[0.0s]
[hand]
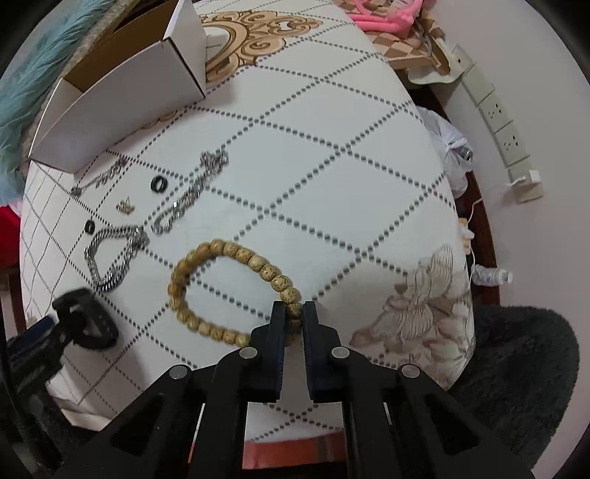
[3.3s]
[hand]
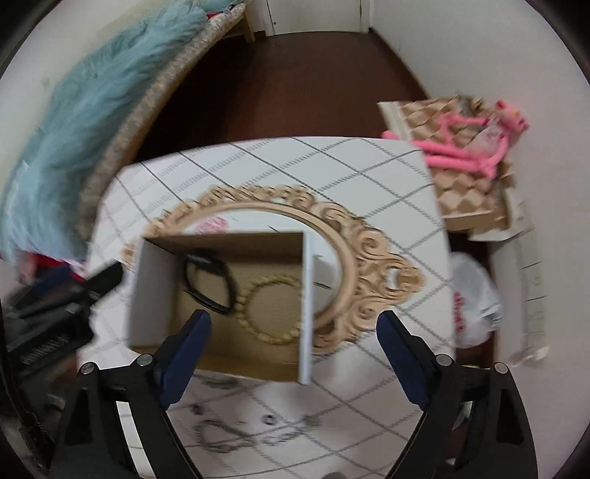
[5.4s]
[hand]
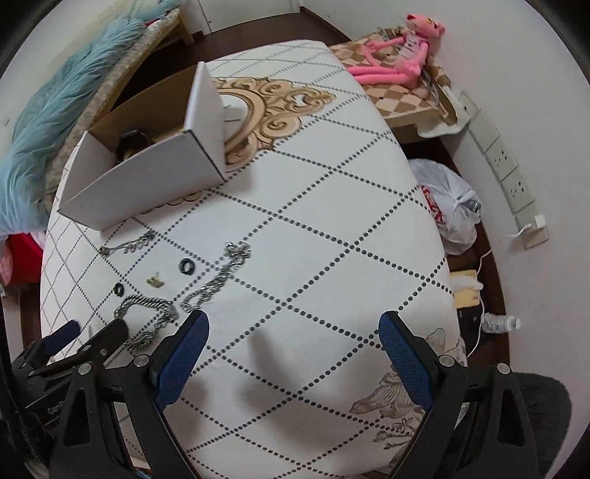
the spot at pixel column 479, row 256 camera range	19.7 inches
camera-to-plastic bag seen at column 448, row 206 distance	16.4 inches
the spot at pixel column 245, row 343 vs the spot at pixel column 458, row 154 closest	The spot at pixel column 245, row 343
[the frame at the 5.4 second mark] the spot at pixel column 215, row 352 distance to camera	5.9 inches
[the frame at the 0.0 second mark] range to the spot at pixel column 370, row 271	5.0 inches
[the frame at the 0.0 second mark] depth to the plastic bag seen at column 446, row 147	15.3 inches
